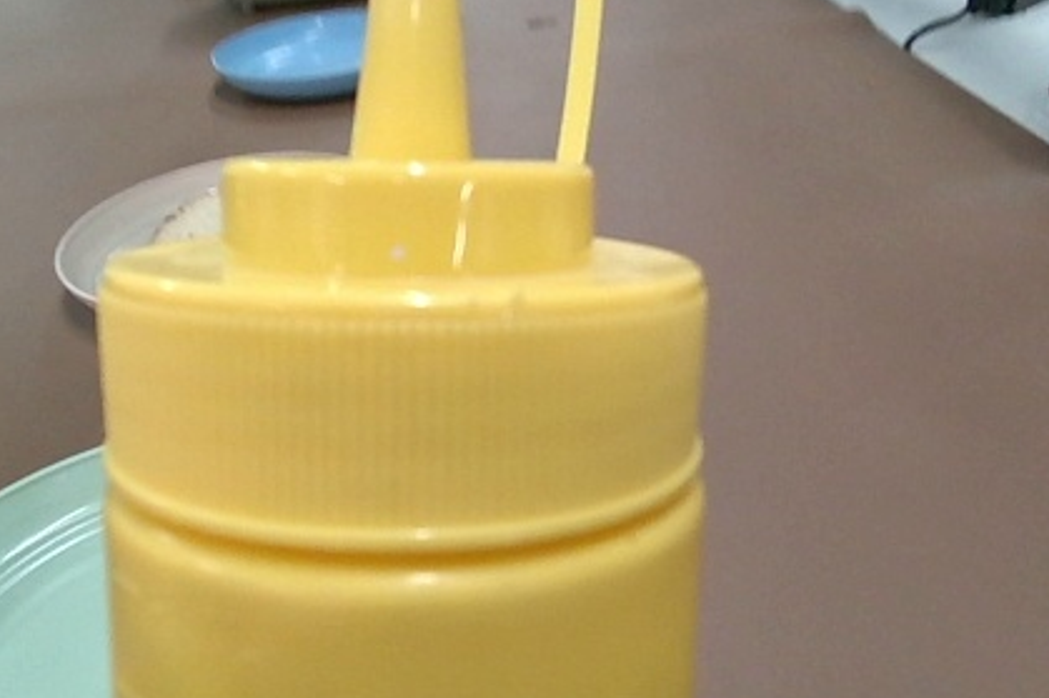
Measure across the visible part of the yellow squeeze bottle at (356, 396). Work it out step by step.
Physical size ≈ 5.4 cm
Edge pixels: (103, 396), (702, 396)
Size in pixels = 702 - 103 = 599 px
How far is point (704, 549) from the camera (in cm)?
35.0
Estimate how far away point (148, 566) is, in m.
0.081
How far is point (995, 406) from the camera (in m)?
0.403
